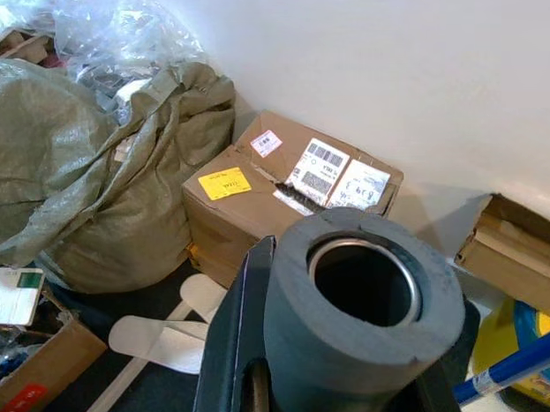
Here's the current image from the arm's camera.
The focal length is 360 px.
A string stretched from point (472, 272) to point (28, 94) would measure eight hundred seventy-four millimetres.
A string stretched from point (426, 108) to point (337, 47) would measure two hundred three millimetres.
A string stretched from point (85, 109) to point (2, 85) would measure one hundred thirty-two millimetres.
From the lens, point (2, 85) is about six hundred thirteen millimetres away.
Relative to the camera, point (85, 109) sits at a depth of seven hundred one millimetres.
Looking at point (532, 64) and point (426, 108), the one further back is point (426, 108).
